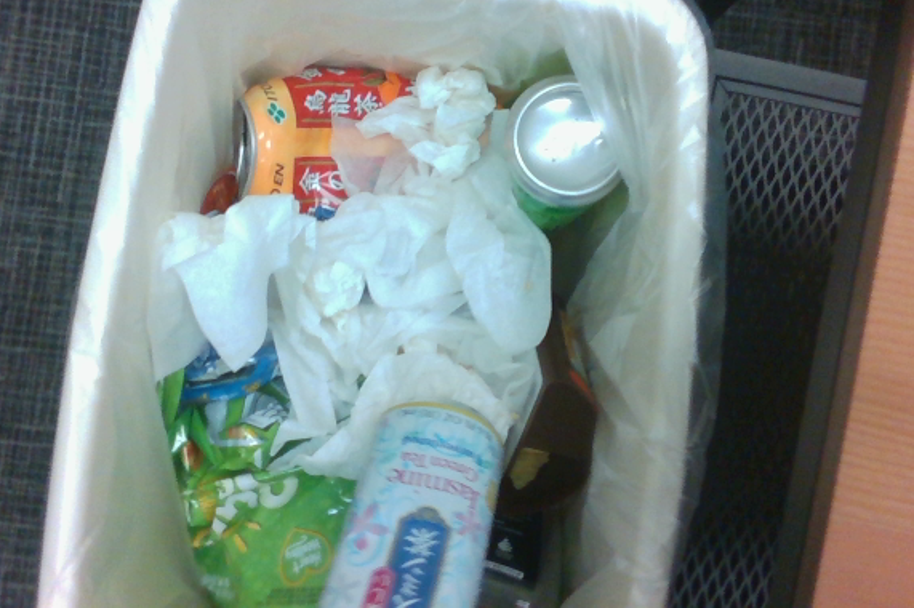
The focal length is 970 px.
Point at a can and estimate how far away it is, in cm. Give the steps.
Position in the image: (418, 528)
Edges: (354, 499), (490, 525)
Span in the image = sqrt((490 - 354)^2 + (525 - 499)^2) = 138 px
Physical span ≈ 5.5 cm
Distance from the camera = focal length * physical span / span in the image = 970 * 5.5 / 138 = 38.7 cm
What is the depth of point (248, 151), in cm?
45.8
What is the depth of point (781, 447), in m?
0.621
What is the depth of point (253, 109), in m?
0.456
